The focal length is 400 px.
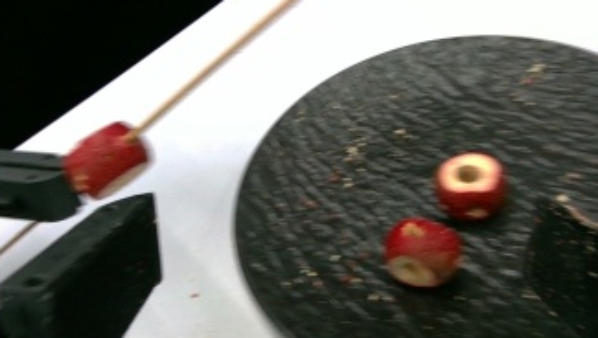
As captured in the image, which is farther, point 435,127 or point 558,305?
point 435,127

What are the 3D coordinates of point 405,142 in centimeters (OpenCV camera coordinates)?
(6.0, -1.5, 22.6)

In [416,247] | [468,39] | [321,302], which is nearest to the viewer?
[416,247]

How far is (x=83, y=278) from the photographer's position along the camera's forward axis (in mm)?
64

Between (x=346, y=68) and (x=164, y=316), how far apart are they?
0.19 meters

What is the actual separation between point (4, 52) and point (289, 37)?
0.61 metres

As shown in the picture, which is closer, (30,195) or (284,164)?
(30,195)

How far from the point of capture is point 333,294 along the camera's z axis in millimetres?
179

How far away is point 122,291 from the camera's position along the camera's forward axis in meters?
0.07

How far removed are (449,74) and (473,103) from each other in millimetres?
27

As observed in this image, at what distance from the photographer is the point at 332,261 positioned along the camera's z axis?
192 mm

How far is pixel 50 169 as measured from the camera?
0.17 meters

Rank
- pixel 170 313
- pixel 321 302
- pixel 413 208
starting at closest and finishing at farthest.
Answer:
pixel 321 302
pixel 413 208
pixel 170 313

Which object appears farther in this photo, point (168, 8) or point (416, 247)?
point (168, 8)

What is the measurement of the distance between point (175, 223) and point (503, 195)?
0.657 feet

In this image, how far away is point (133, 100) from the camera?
1.334 feet

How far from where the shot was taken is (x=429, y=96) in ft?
0.78

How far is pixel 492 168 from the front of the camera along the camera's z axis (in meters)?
0.17

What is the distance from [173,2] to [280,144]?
28.36 inches

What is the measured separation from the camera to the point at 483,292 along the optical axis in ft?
0.52

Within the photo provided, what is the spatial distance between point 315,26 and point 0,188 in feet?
0.96

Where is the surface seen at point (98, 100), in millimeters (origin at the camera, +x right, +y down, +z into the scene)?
(-216, -74, 432)

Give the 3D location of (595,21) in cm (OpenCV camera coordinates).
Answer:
(18.7, -9.4, 24.9)
